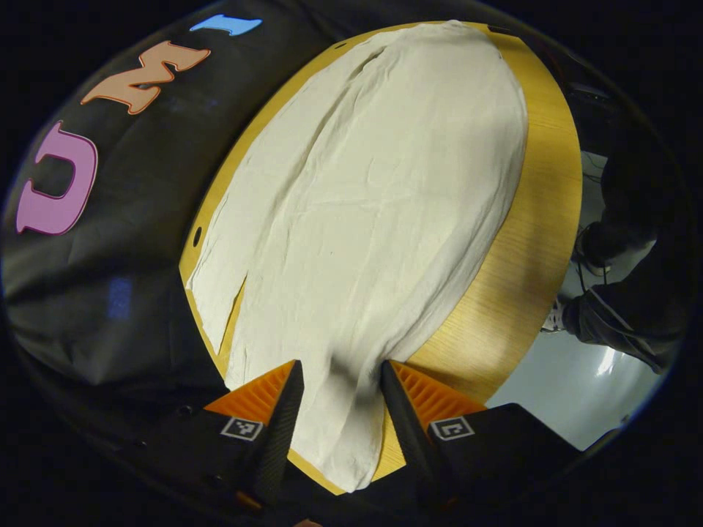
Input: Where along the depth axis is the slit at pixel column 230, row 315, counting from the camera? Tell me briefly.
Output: It's 28.4 centimetres away.
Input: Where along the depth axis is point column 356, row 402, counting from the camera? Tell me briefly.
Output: It's 13.9 centimetres away.
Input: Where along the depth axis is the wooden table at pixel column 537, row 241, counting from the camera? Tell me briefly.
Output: It's 10.0 centimetres away.
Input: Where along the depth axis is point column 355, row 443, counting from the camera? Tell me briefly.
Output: It's 12.8 centimetres away.
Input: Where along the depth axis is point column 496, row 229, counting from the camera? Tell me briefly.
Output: It's 11.7 centimetres away.
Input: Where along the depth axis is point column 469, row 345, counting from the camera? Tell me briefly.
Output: It's 11.3 centimetres away.
